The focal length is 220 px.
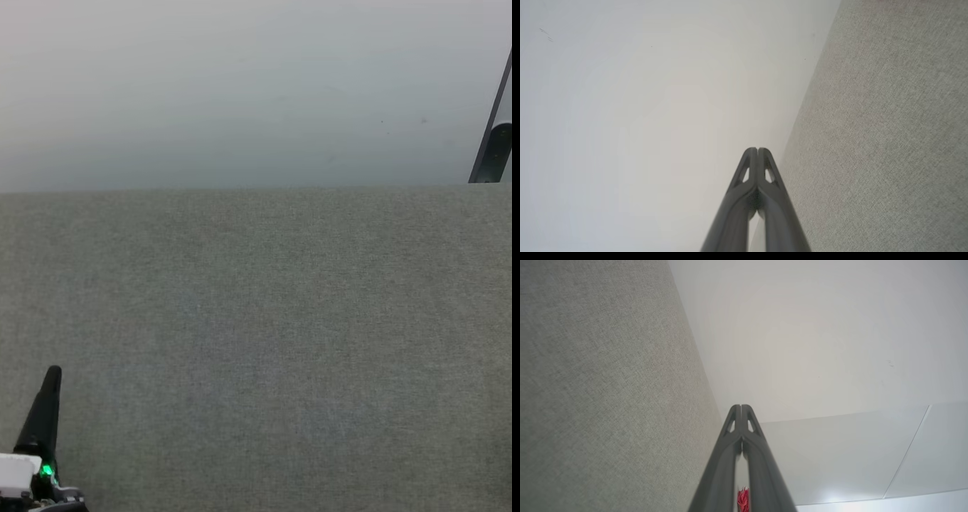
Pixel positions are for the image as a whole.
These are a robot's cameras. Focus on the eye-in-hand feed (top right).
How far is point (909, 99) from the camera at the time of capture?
6.30 inches

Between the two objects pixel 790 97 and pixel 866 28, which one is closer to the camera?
pixel 866 28

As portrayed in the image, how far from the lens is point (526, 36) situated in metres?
0.47

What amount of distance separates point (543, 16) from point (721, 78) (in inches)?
15.87

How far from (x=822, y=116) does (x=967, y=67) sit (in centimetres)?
18.2

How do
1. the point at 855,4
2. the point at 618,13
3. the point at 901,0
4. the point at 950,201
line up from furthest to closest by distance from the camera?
the point at 618,13, the point at 855,4, the point at 901,0, the point at 950,201

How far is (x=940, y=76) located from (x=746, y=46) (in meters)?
0.45

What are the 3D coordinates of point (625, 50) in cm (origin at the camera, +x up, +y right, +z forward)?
(17.6, -27.3, 50.8)

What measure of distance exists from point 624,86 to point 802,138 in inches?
17.44

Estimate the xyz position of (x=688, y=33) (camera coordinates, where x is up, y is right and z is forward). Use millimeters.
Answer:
(218, -131, 512)

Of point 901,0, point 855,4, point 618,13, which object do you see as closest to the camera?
point 901,0

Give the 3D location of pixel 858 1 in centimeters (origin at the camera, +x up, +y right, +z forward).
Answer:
(15.6, 14.3, 25.7)

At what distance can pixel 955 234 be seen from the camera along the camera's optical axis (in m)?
0.12

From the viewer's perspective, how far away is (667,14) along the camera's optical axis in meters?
0.49

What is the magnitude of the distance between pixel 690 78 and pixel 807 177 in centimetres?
37.8

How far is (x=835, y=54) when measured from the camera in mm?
290

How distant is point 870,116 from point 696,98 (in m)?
0.45

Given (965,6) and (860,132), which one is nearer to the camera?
(965,6)

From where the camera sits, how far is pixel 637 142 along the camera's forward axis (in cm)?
61.0

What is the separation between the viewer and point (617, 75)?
528 mm

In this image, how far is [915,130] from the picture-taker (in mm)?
152

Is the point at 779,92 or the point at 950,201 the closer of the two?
the point at 950,201

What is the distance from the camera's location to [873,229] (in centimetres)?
18.0
